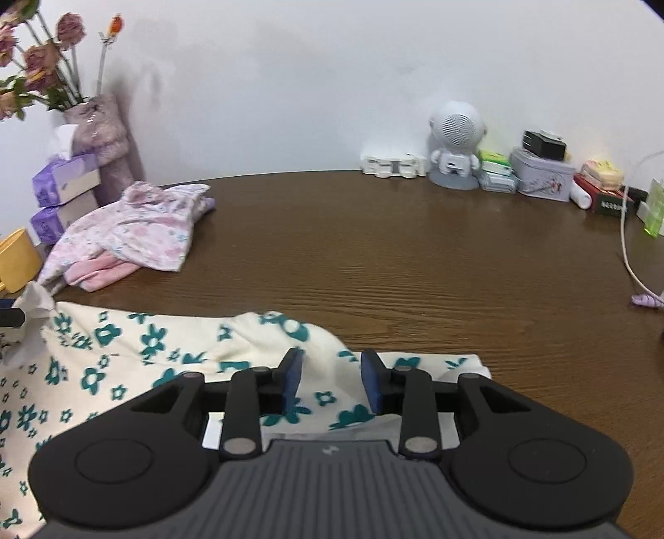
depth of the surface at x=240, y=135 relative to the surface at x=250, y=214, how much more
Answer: about 11 cm
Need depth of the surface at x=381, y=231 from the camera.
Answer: about 34 cm
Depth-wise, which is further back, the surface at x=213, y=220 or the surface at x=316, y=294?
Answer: the surface at x=213, y=220
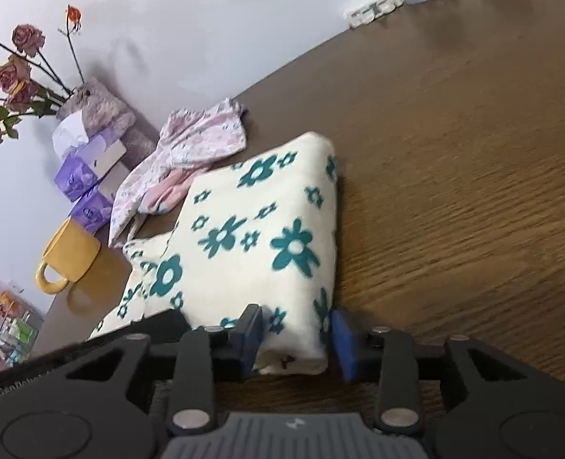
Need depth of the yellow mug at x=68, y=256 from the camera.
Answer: about 53 cm
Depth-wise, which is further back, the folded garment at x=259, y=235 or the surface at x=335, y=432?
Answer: the folded garment at x=259, y=235
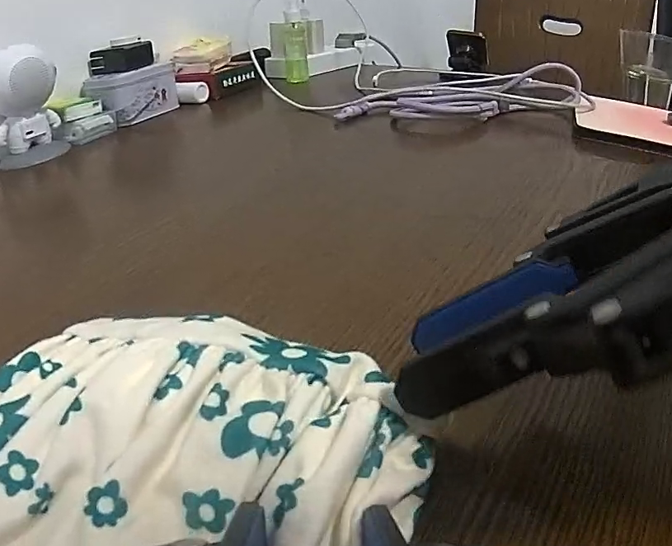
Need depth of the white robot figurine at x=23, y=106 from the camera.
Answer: about 57 cm
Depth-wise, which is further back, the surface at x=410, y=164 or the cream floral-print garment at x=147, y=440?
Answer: the surface at x=410, y=164
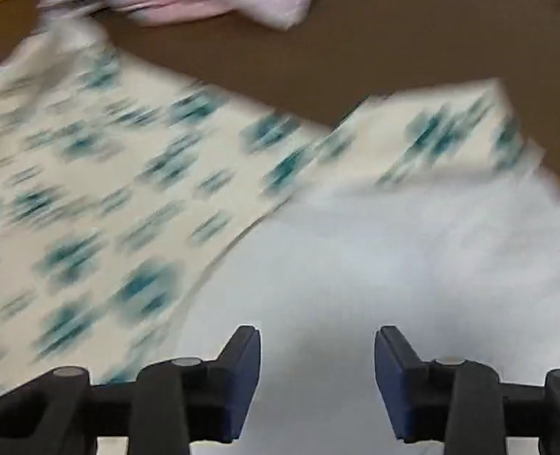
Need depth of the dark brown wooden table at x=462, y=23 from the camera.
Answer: about 39 cm
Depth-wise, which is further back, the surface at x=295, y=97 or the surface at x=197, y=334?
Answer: the surface at x=295, y=97
